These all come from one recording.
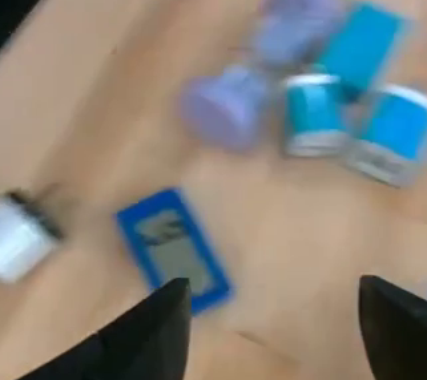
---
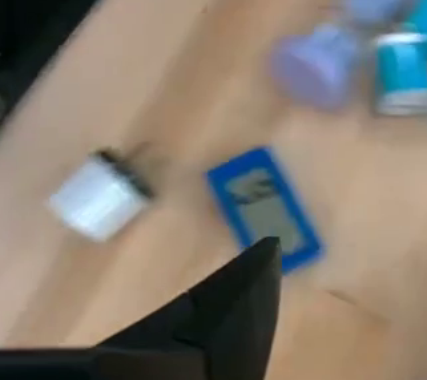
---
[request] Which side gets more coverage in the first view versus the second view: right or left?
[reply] right
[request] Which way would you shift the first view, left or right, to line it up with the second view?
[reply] right
